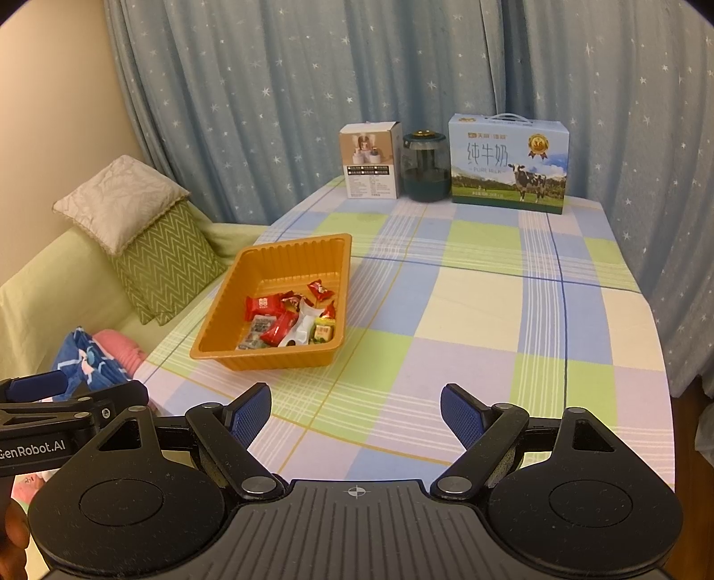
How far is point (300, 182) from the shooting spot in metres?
1.168

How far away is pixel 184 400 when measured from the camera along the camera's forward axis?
0.432 metres

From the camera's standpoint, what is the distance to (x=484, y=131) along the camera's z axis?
2.028ft

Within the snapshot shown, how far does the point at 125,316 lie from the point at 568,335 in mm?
1461

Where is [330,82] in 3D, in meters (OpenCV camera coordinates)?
(-0.083, -0.693, 0.853)

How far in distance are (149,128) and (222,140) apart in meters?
0.439

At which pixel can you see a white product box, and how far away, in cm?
(370, 161), 76.9 cm

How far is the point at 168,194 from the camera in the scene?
1.111 metres

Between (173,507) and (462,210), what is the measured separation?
77.5 cm

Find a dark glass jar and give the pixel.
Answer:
[425, 164]

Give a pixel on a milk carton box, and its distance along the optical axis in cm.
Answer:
(509, 164), 64.2 cm

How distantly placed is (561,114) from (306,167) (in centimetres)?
86.1

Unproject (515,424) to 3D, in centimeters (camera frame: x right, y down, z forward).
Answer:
(4.2, 3.1, 7.7)

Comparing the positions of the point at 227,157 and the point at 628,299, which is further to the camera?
the point at 227,157

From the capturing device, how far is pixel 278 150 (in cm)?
108.0

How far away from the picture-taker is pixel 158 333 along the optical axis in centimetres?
109.1

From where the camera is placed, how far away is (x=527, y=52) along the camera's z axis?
0.584m

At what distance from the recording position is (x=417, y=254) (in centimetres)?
61.5

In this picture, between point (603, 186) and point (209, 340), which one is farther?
point (603, 186)

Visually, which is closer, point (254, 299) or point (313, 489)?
point (313, 489)

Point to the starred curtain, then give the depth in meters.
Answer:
[312,89], 0.891 meters
